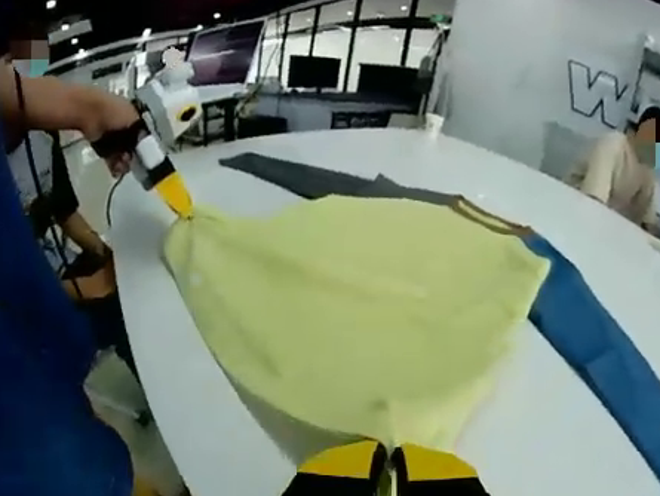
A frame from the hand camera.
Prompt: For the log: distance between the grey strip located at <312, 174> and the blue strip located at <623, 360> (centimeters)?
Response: I'd say 55.5 cm.

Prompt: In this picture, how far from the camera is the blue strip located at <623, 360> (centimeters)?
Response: It's 22.5 cm away.

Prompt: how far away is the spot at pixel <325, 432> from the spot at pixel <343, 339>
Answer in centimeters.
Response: Just about 7.9 cm.

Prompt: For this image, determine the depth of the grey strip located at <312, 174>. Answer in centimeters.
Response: Looks like 56.4 cm.

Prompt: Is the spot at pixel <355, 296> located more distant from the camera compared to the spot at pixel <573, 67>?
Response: no

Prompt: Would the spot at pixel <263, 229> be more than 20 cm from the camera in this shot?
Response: yes

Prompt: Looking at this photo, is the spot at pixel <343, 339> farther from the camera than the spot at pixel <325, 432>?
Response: yes

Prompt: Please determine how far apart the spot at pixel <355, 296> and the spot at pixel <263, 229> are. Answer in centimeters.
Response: I'd say 14.2 cm.

